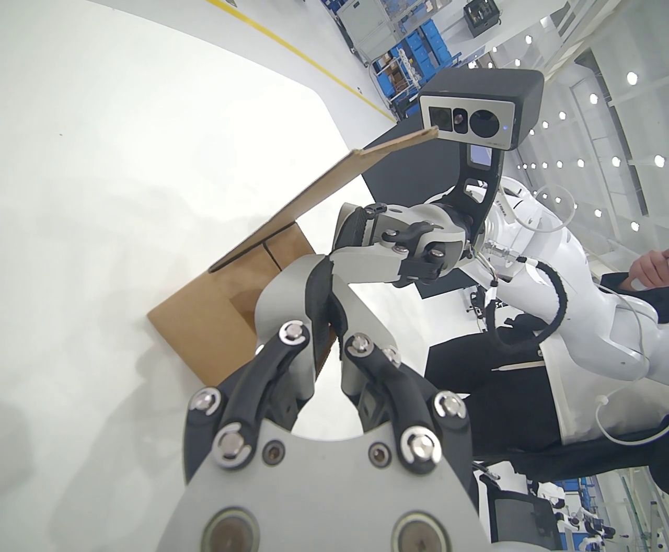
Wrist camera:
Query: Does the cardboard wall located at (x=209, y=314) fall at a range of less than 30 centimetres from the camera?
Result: Yes
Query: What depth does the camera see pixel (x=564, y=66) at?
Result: 457.3 centimetres
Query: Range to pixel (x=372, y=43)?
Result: 457.5 centimetres
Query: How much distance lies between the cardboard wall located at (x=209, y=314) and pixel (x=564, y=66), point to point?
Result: 808.1 centimetres
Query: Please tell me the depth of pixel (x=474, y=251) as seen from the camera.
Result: 22.8 centimetres
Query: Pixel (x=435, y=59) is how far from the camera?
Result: 523.1 centimetres
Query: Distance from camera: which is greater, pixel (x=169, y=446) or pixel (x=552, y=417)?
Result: Pixel (x=552, y=417)
